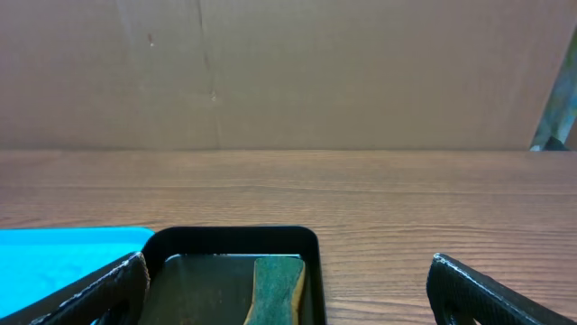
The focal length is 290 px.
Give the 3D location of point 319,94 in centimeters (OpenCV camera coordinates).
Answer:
(6.8, -13.4, 58.7)

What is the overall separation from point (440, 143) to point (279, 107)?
1.158 ft

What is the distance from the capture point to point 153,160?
608 millimetres

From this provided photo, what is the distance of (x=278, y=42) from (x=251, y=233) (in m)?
0.368

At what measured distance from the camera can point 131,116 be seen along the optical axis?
63.0 cm

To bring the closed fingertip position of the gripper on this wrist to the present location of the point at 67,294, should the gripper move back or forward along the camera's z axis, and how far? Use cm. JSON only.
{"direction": "back", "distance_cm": 3.0}

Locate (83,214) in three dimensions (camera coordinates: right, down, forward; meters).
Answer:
(-0.307, 0.081, 0.439)

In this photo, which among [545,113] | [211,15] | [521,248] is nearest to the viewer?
[521,248]

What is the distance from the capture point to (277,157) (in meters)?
0.607

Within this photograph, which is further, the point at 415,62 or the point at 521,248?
the point at 415,62

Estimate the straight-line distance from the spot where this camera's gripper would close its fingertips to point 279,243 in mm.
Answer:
254

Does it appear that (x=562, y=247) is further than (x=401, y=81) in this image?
No

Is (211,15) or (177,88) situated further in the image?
(177,88)

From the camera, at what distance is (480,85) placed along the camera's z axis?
22.15 inches

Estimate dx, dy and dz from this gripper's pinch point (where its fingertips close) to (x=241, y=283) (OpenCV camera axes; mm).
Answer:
(-48, 96, 217)

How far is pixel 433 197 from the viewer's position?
1.506ft

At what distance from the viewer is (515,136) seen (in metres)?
0.611

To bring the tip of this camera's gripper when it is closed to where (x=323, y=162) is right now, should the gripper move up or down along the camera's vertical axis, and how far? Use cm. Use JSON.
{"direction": "up", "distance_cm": 3.1}

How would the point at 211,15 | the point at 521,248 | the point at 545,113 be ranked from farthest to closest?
the point at 545,113, the point at 211,15, the point at 521,248

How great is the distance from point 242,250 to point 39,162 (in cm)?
55.1

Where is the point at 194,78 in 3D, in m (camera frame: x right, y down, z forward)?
(-0.183, -0.164, 0.584)

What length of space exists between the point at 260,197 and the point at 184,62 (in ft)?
1.019

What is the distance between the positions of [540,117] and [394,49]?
0.342 metres

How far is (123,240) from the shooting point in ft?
1.232

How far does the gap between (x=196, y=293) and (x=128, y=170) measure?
367mm

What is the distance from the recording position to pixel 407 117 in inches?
23.68

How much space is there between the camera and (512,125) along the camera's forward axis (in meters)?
0.599
